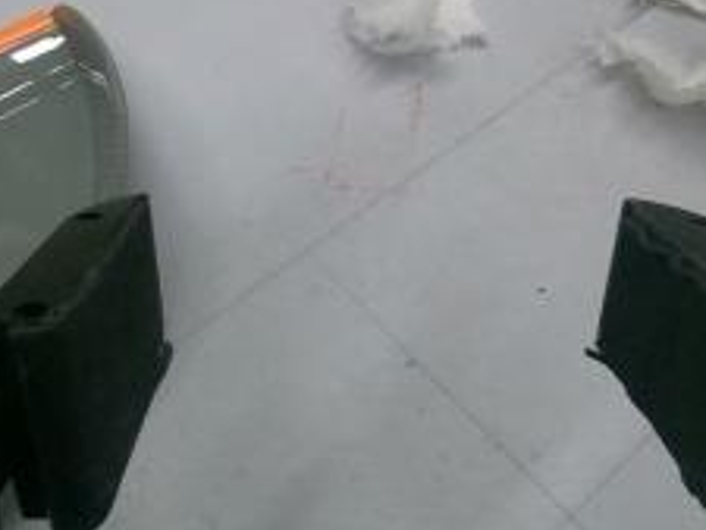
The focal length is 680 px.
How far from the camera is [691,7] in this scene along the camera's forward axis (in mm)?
226

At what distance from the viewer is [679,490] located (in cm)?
14.9

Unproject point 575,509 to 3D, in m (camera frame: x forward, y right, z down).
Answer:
(0.148, 0.049, 0.054)

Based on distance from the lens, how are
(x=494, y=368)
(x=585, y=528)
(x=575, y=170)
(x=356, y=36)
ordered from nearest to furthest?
1. (x=585, y=528)
2. (x=494, y=368)
3. (x=575, y=170)
4. (x=356, y=36)

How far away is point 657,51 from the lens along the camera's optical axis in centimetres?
21.7

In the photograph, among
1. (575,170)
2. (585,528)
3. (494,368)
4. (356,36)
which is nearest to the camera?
(585,528)

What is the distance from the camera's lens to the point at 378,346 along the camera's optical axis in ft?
0.56

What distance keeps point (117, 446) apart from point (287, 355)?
8.2 cm

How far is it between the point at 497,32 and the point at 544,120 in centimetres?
4.0

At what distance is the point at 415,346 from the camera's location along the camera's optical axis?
17.0 centimetres

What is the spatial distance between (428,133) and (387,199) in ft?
0.09

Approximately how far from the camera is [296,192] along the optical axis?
197mm

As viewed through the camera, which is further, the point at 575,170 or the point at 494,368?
the point at 575,170

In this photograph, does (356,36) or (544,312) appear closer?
(544,312)

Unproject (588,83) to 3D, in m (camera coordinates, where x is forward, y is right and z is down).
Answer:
(0.215, 0.073, -0.056)

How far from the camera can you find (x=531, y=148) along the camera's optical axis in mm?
202

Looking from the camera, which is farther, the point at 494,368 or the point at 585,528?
the point at 494,368

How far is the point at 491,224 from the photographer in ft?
0.62

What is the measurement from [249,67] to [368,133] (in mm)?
48

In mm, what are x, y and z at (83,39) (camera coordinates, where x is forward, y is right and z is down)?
(223, -87, -73)

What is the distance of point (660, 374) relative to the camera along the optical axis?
0.318 ft

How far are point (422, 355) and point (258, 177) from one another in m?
0.07

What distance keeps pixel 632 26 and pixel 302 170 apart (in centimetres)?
11.9
